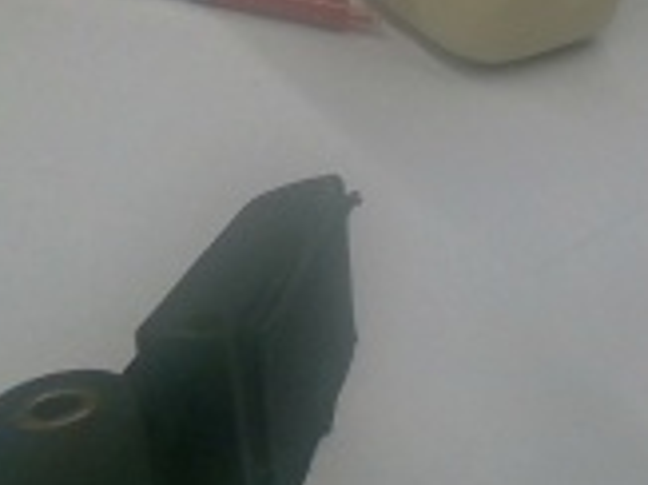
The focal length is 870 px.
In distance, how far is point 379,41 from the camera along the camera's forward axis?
0.287m

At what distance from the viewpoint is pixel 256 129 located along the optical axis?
9.68 inches

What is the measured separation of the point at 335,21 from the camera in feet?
0.944

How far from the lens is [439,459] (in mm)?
172

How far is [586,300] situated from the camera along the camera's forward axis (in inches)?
8.16

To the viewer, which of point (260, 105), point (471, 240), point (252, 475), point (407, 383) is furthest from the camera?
point (260, 105)

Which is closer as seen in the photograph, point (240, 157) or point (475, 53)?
point (240, 157)

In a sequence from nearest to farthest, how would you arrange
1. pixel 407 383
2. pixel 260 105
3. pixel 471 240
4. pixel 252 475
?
pixel 252 475, pixel 407 383, pixel 471 240, pixel 260 105

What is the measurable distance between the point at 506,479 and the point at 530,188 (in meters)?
0.095

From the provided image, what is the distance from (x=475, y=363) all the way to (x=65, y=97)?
132mm

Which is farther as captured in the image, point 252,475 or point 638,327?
point 638,327

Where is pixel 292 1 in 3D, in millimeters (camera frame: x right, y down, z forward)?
(-9, -78, 286)

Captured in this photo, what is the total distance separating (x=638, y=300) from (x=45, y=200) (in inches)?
5.63

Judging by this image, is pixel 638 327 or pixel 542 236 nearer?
pixel 638 327

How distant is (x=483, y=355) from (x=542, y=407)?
18 millimetres

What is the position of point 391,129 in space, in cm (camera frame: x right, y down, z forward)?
(2.0, -3.3, 25.1)

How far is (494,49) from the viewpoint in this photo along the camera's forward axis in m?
0.269

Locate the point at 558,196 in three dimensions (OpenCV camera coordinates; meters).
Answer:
(0.066, -0.013, 0.236)

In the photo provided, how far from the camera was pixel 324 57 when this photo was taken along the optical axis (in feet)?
0.906

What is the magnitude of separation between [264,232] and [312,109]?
169mm

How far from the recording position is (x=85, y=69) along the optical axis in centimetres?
25.7

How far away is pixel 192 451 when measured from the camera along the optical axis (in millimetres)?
75

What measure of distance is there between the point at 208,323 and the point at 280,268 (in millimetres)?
11
